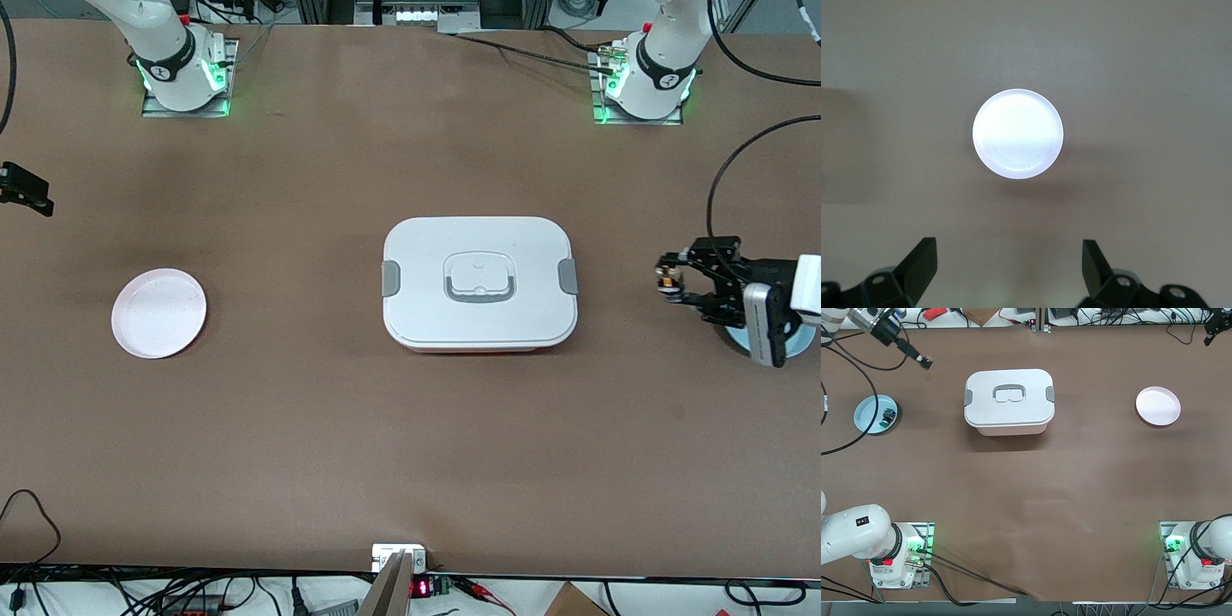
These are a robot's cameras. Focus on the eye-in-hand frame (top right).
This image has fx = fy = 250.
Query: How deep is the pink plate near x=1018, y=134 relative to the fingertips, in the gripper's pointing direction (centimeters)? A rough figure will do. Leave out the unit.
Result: 36
